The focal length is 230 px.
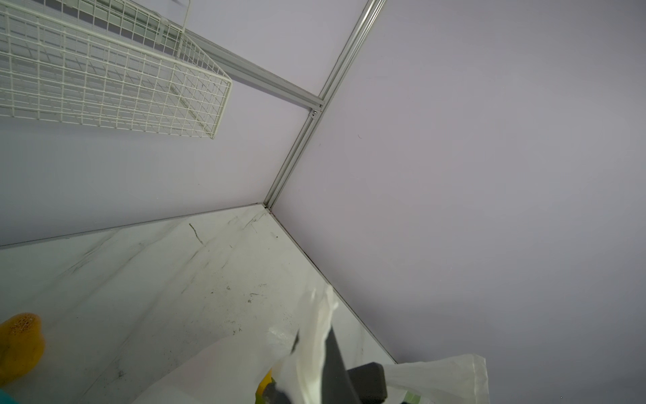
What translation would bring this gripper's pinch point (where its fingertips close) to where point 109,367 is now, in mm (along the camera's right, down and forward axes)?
(-301, 178, 235)

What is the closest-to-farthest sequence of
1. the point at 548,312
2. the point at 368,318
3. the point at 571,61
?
the point at 571,61 → the point at 548,312 → the point at 368,318

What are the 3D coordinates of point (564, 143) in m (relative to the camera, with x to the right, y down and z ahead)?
(0.499, -0.104, 0.457)

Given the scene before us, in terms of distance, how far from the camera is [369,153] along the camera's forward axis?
668 millimetres

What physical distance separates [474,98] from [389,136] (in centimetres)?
20.4

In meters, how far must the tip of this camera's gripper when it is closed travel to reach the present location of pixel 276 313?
0.500

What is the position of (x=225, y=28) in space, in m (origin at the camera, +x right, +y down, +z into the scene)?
(-0.161, -0.280, 0.399)

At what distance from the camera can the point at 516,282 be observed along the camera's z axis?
1.705ft

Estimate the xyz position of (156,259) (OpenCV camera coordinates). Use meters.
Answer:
(-0.339, 0.119, 0.479)

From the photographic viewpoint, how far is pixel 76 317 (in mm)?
347

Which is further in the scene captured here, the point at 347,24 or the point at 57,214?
the point at 347,24

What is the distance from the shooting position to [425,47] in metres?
0.566

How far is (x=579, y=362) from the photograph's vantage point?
0.480 metres

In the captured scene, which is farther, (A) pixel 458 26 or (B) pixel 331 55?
(B) pixel 331 55

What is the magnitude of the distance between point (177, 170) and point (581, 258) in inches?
34.64

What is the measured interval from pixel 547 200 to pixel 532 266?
139 mm

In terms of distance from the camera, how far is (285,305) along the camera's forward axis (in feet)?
1.875

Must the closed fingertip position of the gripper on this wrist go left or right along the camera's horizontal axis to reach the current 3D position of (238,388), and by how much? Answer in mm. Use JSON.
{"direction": "left", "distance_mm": 133}

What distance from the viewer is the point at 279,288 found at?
599 mm

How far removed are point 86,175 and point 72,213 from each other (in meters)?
0.083

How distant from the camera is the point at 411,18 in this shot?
0.575 metres

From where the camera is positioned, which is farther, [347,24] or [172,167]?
[347,24]

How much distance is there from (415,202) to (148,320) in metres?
0.632

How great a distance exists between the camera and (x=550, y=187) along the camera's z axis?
47.4 cm

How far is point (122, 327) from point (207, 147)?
1.173ft

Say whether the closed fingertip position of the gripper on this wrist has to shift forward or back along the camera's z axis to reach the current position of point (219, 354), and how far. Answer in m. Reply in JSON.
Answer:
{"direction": "forward", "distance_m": 0.319}

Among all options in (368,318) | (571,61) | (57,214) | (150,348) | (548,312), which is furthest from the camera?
(368,318)
